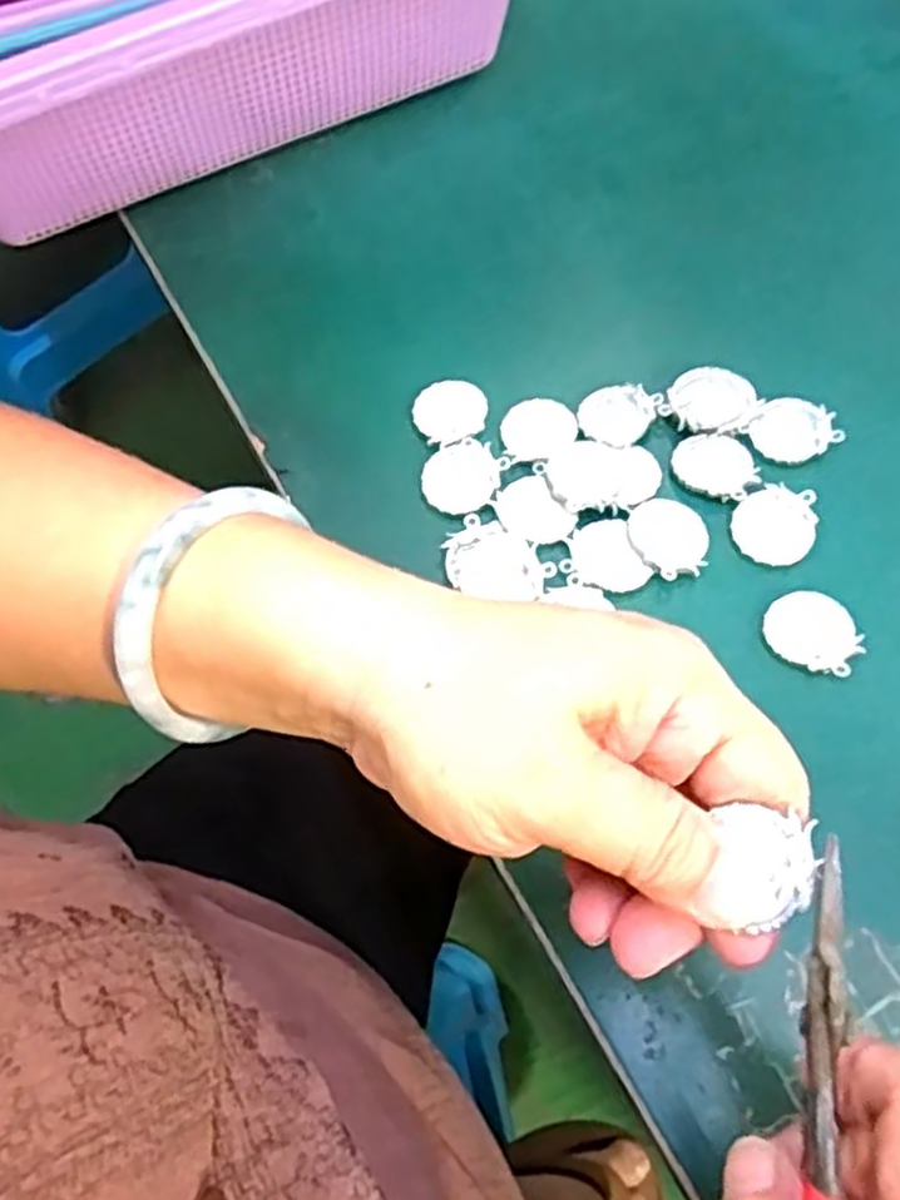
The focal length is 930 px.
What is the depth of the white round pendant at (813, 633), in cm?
30.7
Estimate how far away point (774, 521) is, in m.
0.323
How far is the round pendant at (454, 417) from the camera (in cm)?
35.4
